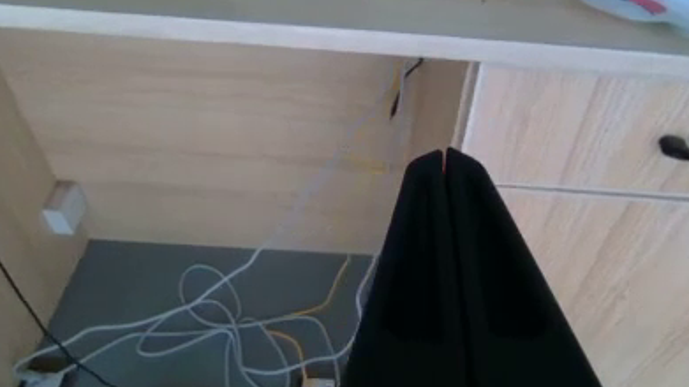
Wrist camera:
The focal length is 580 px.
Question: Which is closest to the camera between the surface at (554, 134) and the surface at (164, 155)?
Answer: The surface at (554, 134) is nearer the lens.

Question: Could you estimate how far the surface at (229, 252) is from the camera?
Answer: Roughly 1.44 m.

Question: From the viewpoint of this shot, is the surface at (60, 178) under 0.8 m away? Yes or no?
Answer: No

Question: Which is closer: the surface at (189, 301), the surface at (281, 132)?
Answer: The surface at (281, 132) sits closer.

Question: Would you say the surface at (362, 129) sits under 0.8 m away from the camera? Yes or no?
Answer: No

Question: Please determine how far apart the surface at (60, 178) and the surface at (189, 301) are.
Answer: Around 0.38 m.

